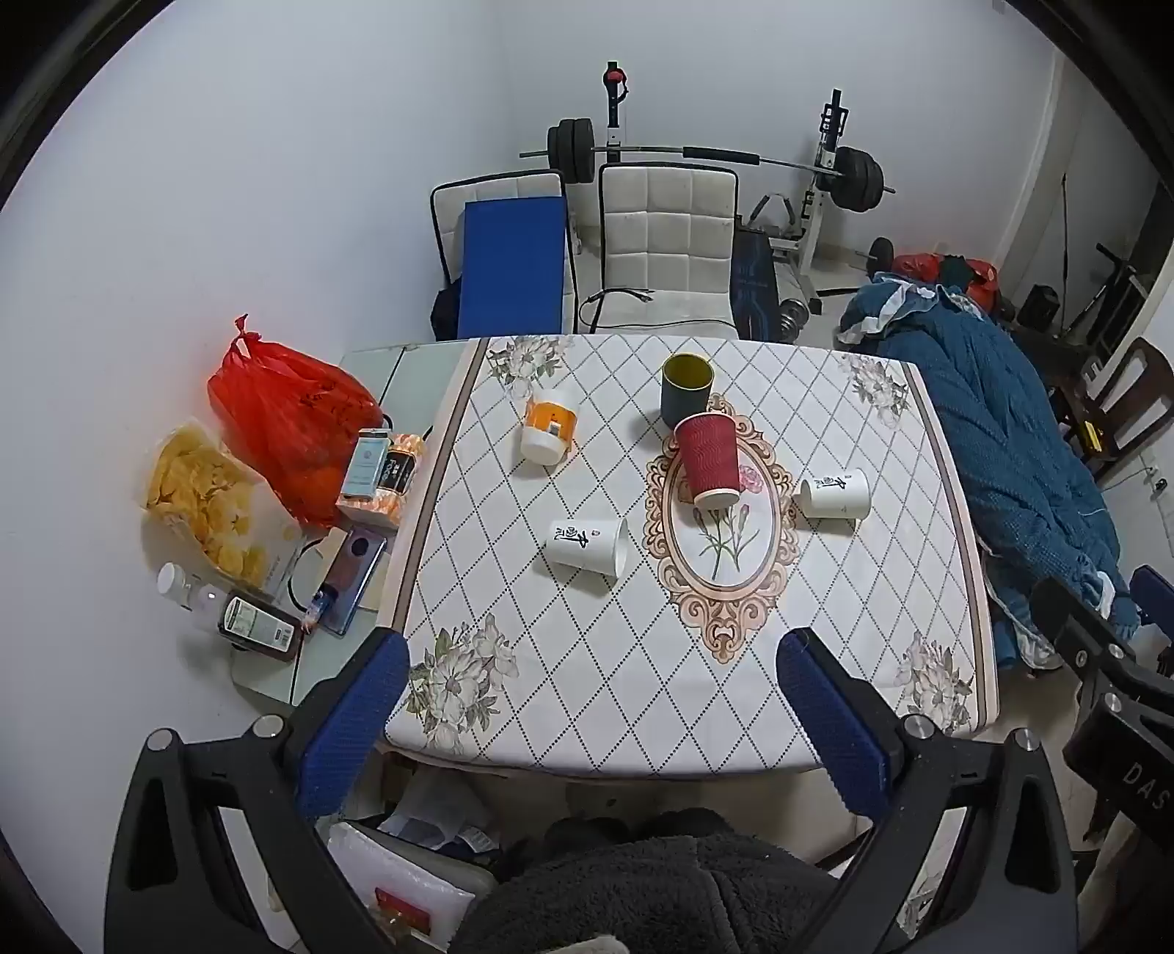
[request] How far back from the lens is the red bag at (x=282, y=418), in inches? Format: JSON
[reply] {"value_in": 21.1}
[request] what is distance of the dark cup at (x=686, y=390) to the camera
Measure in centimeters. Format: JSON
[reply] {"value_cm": 58.6}
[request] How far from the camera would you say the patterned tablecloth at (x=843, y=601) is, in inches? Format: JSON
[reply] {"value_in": 20.7}
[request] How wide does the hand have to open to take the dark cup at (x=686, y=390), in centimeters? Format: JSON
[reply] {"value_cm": 6.8}
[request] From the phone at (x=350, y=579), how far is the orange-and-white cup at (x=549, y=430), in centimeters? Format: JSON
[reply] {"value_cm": 36.3}
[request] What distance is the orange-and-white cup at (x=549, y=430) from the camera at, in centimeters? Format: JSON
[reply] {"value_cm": 61.3}
